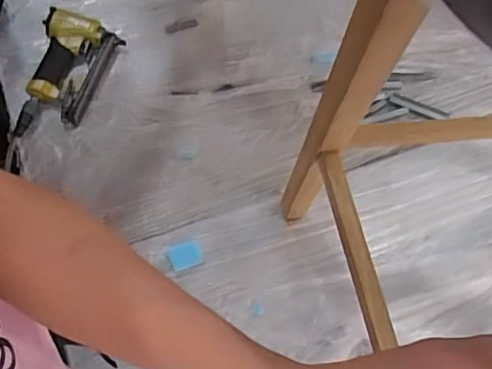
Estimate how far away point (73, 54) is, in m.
0.938
